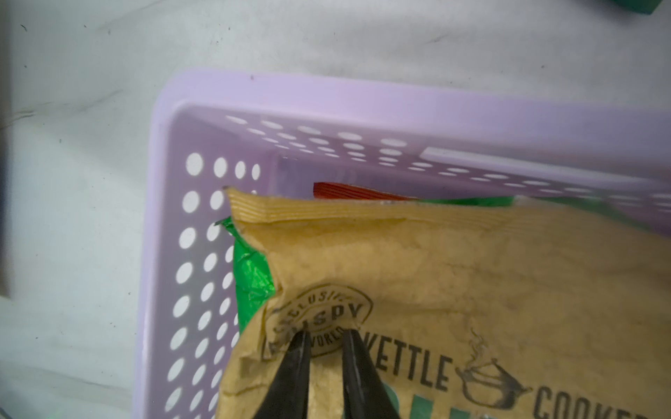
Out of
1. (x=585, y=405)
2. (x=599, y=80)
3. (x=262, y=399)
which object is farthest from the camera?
(x=599, y=80)

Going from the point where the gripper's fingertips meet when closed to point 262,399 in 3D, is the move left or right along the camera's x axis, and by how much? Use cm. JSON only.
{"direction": "left", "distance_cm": 1.7}

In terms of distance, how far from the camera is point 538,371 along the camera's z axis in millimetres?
88

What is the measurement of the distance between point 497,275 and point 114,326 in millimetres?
289

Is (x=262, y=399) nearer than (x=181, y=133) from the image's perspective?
Yes

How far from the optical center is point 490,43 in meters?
0.129

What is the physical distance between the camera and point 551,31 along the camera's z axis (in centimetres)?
12.2

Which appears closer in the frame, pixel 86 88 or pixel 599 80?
pixel 599 80

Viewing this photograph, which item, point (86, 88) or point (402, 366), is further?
point (86, 88)

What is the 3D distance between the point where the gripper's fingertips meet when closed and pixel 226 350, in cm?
7.9

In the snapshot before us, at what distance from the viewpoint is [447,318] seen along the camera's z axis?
92 mm

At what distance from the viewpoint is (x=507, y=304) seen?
93 mm

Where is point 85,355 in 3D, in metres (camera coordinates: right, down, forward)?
(-0.224, 0.126, 0.217)

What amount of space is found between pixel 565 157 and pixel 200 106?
0.108 metres

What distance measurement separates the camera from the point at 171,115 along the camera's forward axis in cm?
7.9

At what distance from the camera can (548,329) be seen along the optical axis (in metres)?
0.090

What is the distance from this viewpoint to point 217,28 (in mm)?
163

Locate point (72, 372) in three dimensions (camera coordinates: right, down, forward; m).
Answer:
(-0.242, 0.144, 0.223)

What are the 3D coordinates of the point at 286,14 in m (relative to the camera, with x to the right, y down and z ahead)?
(-0.026, -0.118, 0.152)

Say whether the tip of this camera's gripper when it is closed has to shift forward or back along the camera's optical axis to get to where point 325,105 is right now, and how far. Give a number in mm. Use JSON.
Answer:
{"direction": "back", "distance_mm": 27}

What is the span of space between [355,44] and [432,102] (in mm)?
108

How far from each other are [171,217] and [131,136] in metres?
0.149

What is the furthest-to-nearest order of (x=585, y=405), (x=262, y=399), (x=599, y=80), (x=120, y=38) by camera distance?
(x=120, y=38), (x=599, y=80), (x=585, y=405), (x=262, y=399)

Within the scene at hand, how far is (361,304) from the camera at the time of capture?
8.8 cm

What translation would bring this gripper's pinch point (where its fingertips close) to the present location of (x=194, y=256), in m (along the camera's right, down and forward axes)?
(-0.058, -0.031, 0.007)

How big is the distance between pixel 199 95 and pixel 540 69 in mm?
166

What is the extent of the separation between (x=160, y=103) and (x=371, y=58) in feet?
0.384
